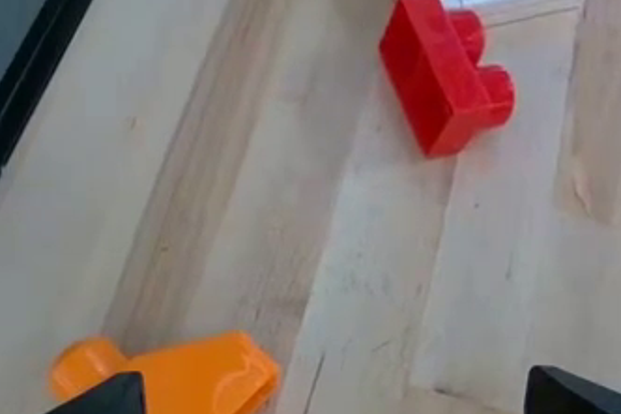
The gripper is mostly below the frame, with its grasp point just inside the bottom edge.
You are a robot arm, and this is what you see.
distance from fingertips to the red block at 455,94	179 millimeters
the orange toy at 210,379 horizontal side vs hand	left
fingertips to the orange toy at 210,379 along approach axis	84 millimeters
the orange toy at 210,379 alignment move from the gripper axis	left by 38 millimeters, down by 39 millimeters
